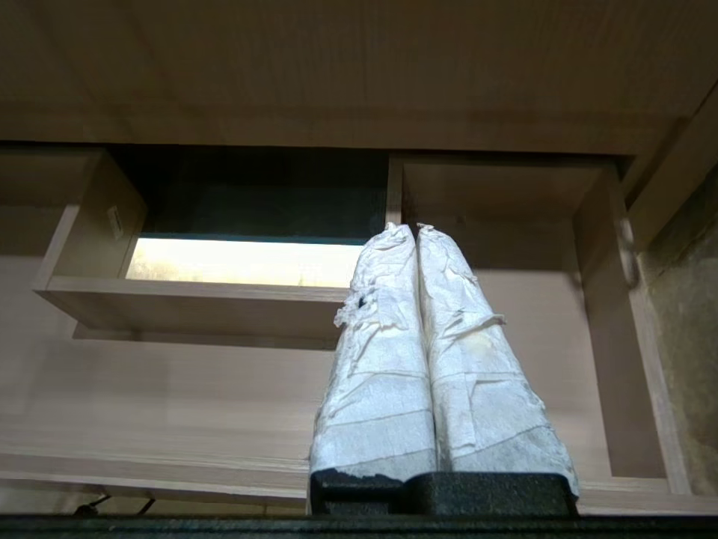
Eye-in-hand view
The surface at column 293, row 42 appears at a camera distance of 43cm.
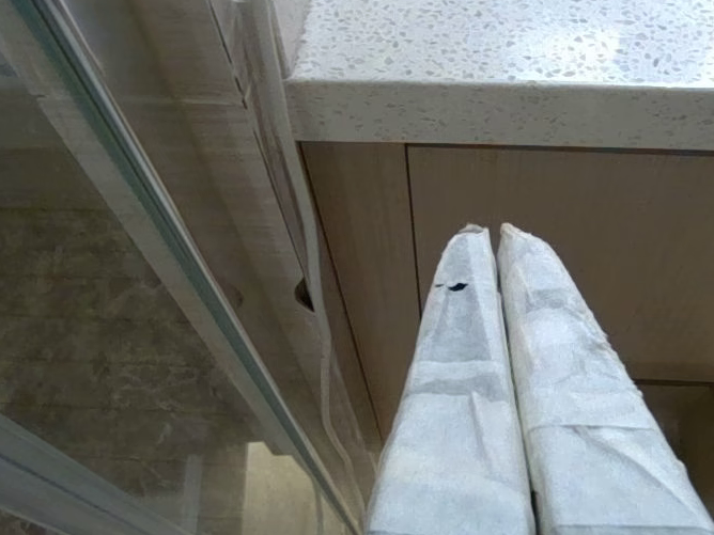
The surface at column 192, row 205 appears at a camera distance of 33cm.
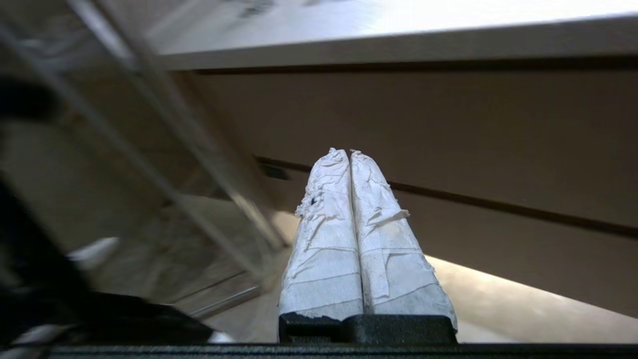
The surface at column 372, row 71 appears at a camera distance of 47cm.
